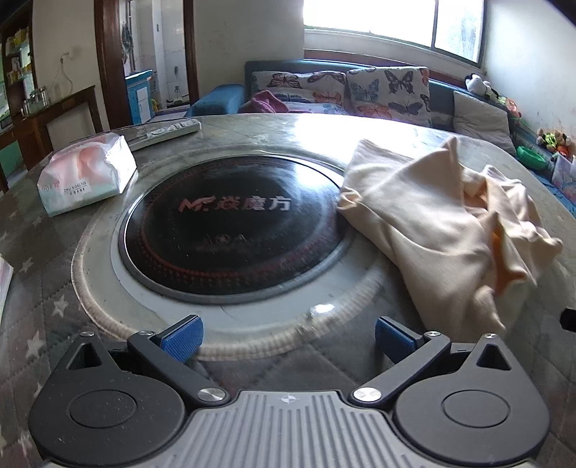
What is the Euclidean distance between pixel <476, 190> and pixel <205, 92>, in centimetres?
194.2 cm

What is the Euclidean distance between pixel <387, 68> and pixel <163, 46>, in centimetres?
348.4 cm

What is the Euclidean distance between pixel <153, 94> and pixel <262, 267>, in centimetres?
408.1 cm

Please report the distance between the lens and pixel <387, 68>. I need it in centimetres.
137.3 cm

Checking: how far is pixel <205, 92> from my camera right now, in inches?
63.9 in

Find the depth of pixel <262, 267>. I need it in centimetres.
19.6 cm

